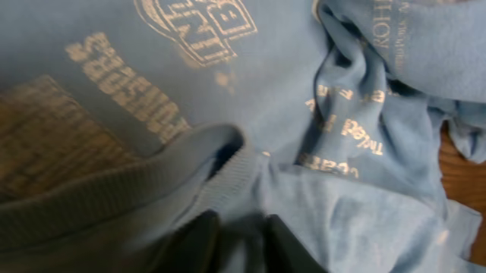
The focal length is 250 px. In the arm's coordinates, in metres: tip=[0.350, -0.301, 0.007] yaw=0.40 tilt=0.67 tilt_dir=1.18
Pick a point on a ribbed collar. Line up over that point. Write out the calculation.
Ribbed collar: pixel (220, 164)
Where the gripper would land: (229, 216)
Gap right in the image: about -0.004 m
Gap up in the image: about 0.022 m
Image right, in the arm's axes = (cos(yaw), sin(yaw)) = (cos(0.40), sin(0.40)) = (0.921, 0.389)
Image up, in the arm's axes = (-sin(yaw), cos(yaw)) = (-0.389, 0.921)
Move = gap right * image right + gap up * image up = -0.004 * (0.921, 0.389) + 0.022 * (-0.389, 0.921) = (-0.012, 0.019) m
Target = tip + move = (0.350, -0.301) + (-0.012, 0.019) = (0.338, -0.282) m
Distance to move = sqrt((-0.012)^2 + 0.019^2) = 0.022 m
Lined up to begin with (within 0.02 m)? 0.022 >= 0.02, so no
